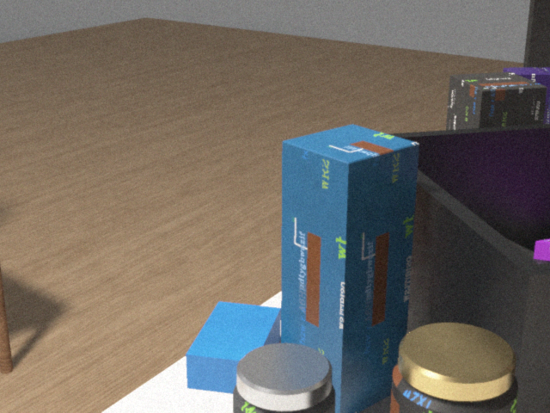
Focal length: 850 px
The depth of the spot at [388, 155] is 0.595 m.
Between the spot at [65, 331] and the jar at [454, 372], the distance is 1.768 m.
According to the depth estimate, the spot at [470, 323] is 0.574 m from the camera.
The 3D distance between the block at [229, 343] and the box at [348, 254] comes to 0.153 m.
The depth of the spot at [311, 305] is 0.636 m.
